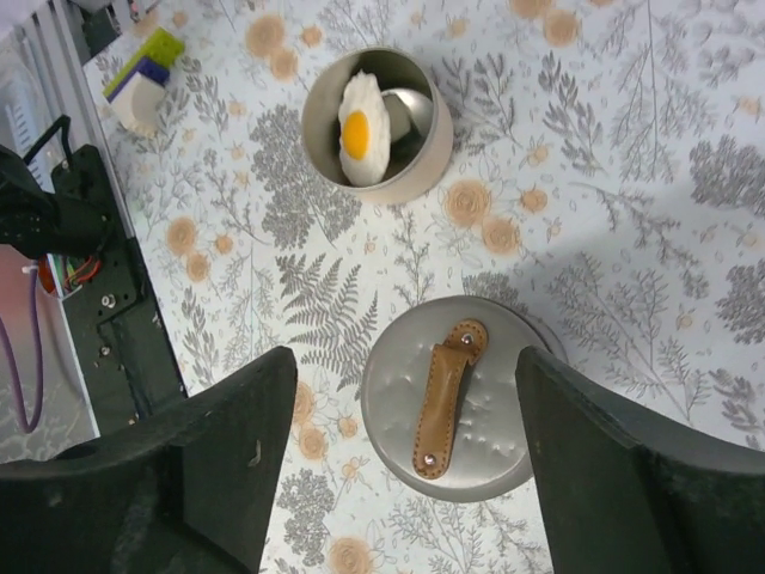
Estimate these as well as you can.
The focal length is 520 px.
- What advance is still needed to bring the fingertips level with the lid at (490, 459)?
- Approximately 19 mm
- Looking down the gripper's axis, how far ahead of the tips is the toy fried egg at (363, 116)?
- Approximately 293 mm
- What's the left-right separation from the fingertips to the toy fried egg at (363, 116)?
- Left 36 mm
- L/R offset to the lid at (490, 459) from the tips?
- Right 41 mm
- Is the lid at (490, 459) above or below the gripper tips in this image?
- Below
